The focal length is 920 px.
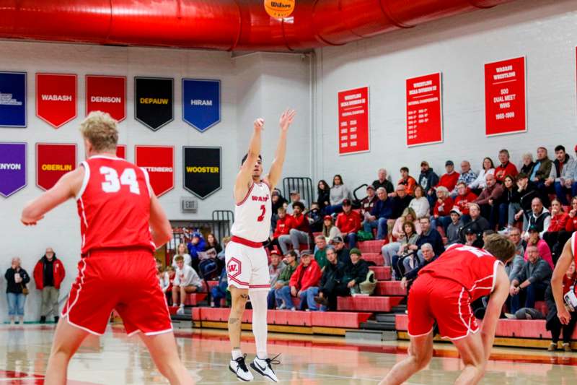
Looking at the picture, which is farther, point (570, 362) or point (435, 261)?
point (570, 362)

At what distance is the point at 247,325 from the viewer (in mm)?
20281

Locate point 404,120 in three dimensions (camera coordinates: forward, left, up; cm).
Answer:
(2320, -294, 180)

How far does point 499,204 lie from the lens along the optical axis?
18.2m

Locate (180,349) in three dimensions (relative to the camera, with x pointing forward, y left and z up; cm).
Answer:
(1401, 165, -240)

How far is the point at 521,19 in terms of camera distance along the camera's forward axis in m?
20.2

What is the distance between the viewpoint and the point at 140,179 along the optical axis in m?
5.38

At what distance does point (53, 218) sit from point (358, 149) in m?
8.76

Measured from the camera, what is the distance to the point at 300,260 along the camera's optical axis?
808 inches

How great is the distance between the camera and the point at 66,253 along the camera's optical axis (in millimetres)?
25812

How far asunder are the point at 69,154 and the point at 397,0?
10449mm

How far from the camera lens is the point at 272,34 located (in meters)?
24.3

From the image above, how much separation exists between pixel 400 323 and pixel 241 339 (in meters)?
2.91

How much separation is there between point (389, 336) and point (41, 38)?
1240 centimetres

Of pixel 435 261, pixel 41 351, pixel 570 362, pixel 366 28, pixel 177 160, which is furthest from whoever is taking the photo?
pixel 177 160

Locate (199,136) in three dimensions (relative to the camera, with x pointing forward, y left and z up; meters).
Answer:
(27.03, 2.62, 1.64)

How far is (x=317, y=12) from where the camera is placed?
77.8 ft

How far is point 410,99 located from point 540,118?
4.17 meters

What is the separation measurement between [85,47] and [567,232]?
1572 cm

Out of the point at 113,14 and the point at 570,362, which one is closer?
the point at 570,362

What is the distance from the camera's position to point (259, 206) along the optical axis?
9.88 meters

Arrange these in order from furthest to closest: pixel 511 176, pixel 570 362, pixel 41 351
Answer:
pixel 511 176, pixel 41 351, pixel 570 362

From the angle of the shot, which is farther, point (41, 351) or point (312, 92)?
point (312, 92)
